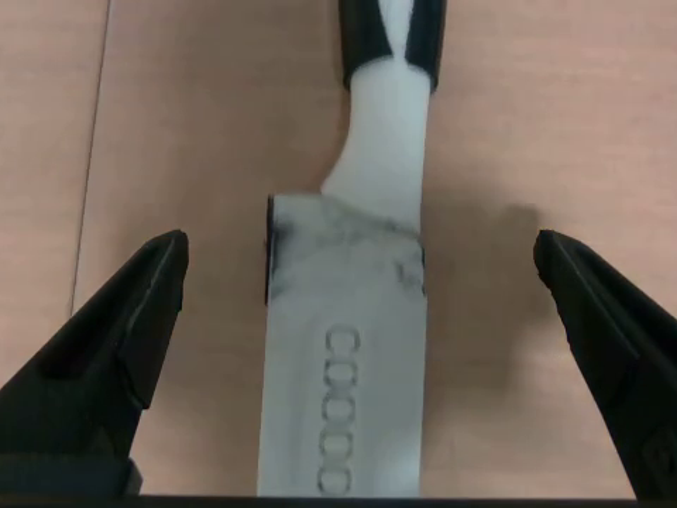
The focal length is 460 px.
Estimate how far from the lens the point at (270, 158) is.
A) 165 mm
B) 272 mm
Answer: A
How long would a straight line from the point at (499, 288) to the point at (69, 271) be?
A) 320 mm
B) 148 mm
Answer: B
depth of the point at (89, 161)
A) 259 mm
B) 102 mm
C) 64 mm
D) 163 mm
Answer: D
